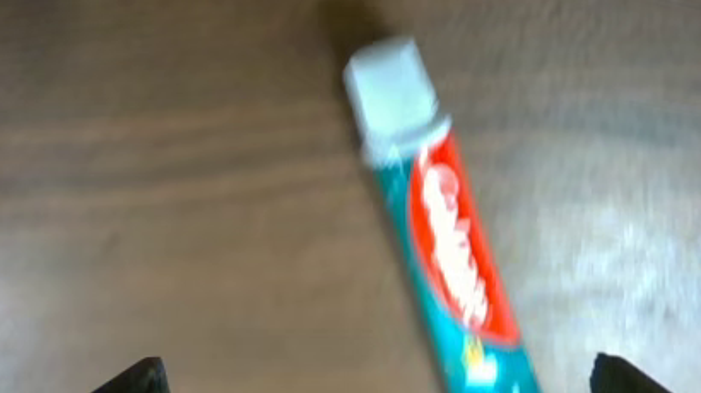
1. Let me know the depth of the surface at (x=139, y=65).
14.5 centimetres
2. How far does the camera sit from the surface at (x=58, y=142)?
15.4 centimetres
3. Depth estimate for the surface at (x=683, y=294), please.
17.0 centimetres
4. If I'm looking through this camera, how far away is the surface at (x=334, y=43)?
14.2 centimetres
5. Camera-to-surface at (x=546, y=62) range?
14.2 centimetres
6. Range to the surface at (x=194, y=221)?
16.3 centimetres
